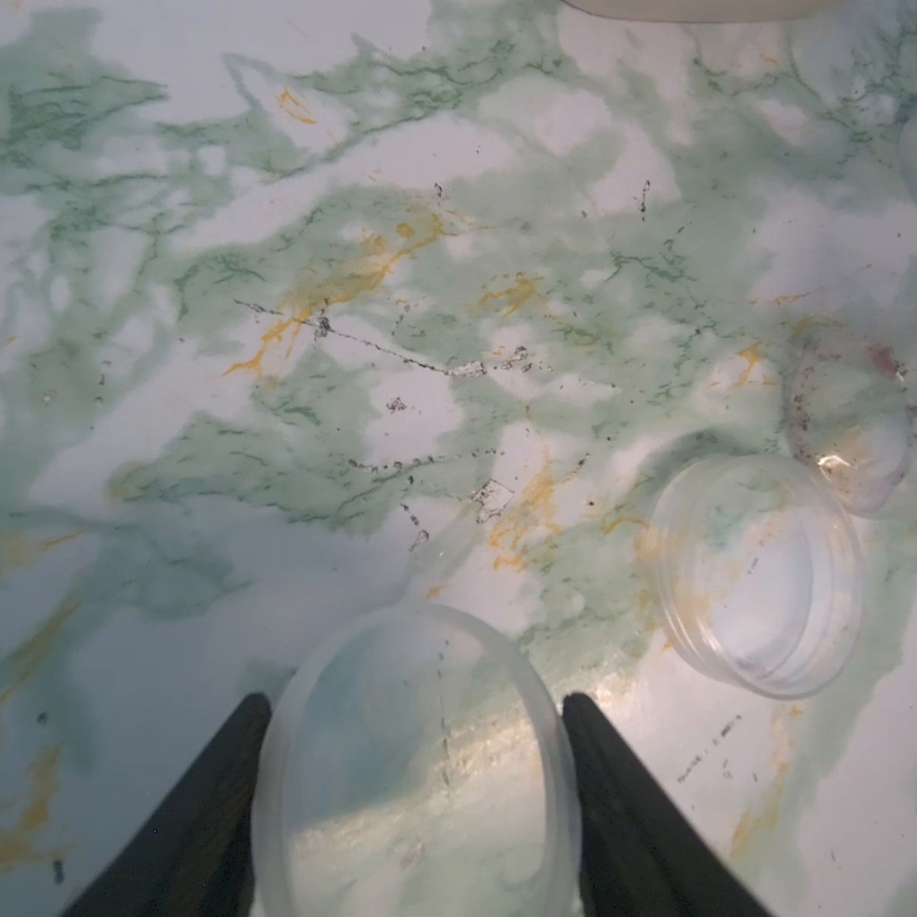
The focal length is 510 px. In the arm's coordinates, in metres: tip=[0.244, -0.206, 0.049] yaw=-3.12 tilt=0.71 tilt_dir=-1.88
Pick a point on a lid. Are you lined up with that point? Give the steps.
Lid: at (411, 787)
Where the gripper would land if lowered straight down: (367, 674)
Gap right in the image ≈ 0.011 m
Gap up in the image ≈ -0.026 m
Image right, in the arm's axes = (cos(yaw), sin(yaw)) = (cos(-3.12), sin(-3.12)) = (-1.000, -0.022)
Image up, in the arm's axes = (-sin(yaw), cos(yaw)) = (0.022, -1.000)
Move = gap right × image right + gap up × image up = 0.011 × (-1.000, -0.022) + (-0.026) × (0.022, -1.000) = (-0.012, 0.026) m
Target = tip + move = (0.244, -0.206) + (-0.012, 0.026) = (0.232, -0.180) m
Length of the move = √((-0.012)² + 0.026²) = 0.029 m
Lined up (within 0.02 m)? 0.029 ≥ 0.02, so no
